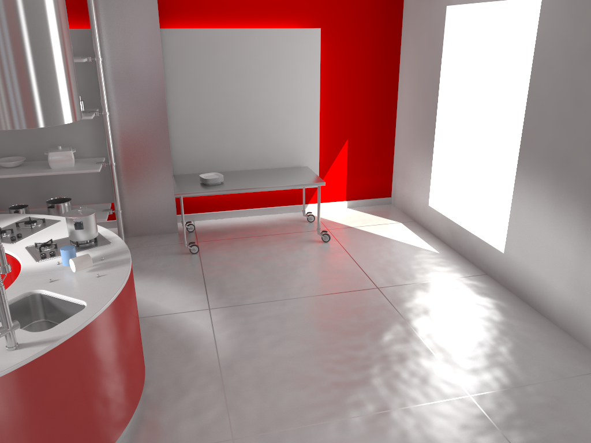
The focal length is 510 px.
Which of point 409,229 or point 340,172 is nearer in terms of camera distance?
point 409,229

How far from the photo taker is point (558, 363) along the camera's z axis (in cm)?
354

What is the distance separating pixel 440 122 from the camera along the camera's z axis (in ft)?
18.1

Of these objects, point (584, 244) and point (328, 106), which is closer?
point (584, 244)

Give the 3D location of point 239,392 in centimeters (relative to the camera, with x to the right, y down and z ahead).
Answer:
(-36, 109, 327)

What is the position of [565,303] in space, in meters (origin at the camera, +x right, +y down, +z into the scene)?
(2.05, 0.62, 3.88)

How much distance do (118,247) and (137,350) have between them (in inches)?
26.4

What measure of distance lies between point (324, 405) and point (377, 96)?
4.22 meters

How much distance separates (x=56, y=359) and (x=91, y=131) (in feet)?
11.9

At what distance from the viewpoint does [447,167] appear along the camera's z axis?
573 centimetres

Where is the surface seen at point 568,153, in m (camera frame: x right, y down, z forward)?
(1.98, -0.49, 3.72)

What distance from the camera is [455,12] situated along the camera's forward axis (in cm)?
515

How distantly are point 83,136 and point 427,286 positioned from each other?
3.78 meters

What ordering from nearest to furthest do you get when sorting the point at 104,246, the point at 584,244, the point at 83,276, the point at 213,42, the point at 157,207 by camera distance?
the point at 83,276
the point at 104,246
the point at 584,244
the point at 213,42
the point at 157,207

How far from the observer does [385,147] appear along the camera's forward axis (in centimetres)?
656

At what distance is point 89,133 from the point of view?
211 inches

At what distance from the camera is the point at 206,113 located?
18.3ft

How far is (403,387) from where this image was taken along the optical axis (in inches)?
130

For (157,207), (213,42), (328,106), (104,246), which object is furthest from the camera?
(328,106)

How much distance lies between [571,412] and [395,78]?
4338 mm

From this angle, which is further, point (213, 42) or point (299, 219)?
point (299, 219)

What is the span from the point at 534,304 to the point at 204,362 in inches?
107

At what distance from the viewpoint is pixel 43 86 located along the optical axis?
2.90 m
